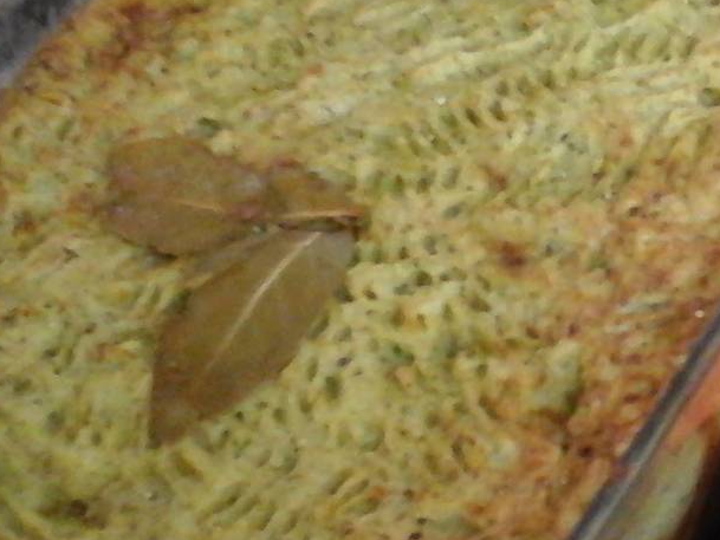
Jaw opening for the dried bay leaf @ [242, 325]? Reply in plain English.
In reality, the dried bay leaf @ [242, 325] is 28 mm wide.
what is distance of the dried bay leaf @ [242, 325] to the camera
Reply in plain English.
The dried bay leaf @ [242, 325] lies at roughly 566 mm from the camera.
